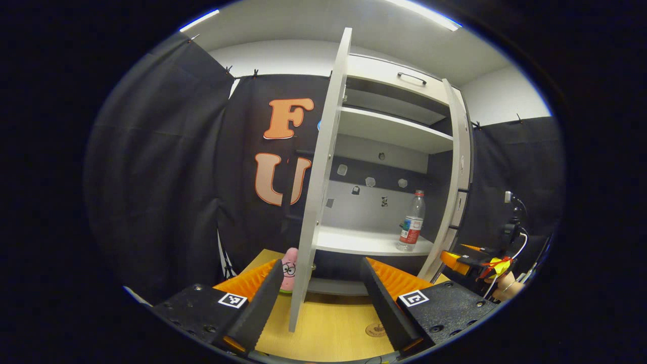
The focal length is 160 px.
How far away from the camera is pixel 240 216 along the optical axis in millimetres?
788

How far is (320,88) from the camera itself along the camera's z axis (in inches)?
31.58

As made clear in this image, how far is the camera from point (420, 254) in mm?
419

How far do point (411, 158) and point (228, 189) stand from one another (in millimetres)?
933

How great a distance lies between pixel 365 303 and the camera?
1.540ft

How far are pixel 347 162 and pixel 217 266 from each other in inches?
39.10

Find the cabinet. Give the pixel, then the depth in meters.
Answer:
(394, 126), 0.459 meters

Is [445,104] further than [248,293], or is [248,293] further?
[445,104]

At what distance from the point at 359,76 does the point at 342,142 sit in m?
0.340

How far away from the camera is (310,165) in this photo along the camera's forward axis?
79.8 cm

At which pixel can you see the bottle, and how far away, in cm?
[411,222], 42.4 cm

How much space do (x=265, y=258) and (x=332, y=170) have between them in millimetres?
610

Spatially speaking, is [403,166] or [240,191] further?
[240,191]

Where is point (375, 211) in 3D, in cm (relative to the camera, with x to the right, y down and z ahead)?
(23.7, 13.5, 68.7)

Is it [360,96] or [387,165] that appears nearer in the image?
[360,96]

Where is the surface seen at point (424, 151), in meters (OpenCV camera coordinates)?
(0.482, -0.179, 0.637)

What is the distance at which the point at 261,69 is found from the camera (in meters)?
0.799

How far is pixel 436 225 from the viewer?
0.513 meters

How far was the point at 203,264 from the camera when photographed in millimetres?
601
